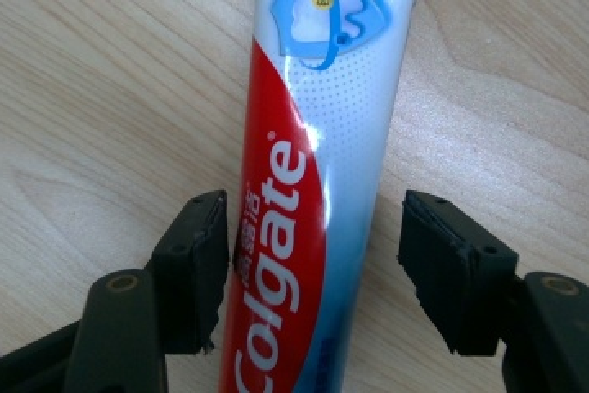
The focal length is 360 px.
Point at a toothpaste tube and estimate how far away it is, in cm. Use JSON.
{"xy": [329, 43], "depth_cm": 9.1}
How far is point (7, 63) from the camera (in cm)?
12.6
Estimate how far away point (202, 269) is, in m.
0.073
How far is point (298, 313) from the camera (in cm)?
7.8
